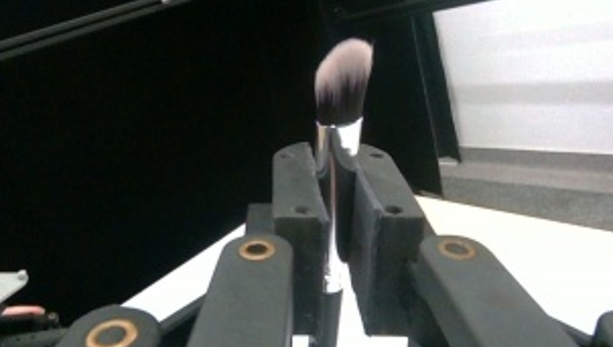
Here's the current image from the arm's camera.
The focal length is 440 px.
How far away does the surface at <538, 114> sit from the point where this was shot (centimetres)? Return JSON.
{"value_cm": 168.9}

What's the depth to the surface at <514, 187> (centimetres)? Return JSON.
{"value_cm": 170.3}

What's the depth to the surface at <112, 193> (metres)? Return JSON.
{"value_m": 1.193}

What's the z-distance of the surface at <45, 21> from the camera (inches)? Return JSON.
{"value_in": 41.4}

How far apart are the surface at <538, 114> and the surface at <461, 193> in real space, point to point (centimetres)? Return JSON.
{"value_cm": 40.9}

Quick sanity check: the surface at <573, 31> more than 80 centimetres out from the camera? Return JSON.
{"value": true}

